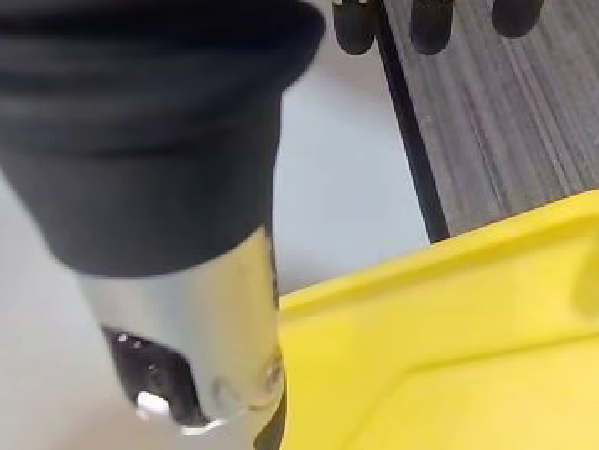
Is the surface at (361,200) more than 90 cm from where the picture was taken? nope
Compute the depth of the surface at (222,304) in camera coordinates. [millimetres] 68 mm
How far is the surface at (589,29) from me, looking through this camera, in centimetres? 63.3 cm
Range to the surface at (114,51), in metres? 0.043 m
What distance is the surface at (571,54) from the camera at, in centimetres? 64.6 cm
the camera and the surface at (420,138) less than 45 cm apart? nope
